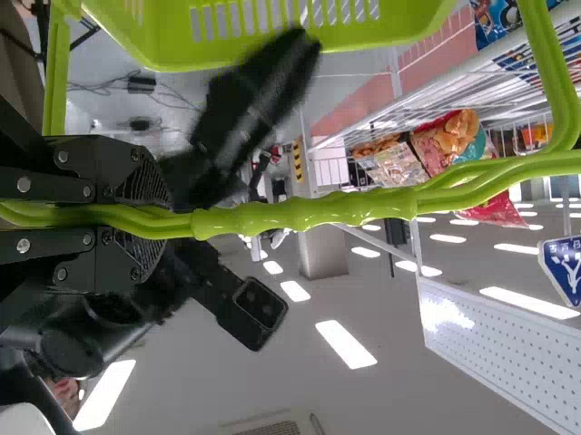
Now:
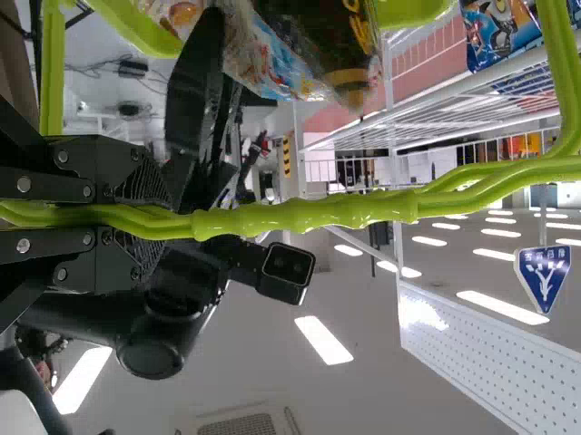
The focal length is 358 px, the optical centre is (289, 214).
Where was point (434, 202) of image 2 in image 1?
moved
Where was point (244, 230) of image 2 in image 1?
moved
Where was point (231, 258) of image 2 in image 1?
moved
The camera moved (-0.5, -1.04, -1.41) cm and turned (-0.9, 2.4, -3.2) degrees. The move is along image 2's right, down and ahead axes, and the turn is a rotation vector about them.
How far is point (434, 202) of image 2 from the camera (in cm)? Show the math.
Match in image 1: it moved, so can't triangulate
Estimated depth ≈ 13.4 cm
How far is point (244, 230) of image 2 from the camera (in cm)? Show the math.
Match in image 1: it moved, so can't triangulate
Estimated depth ≈ 13.8 cm
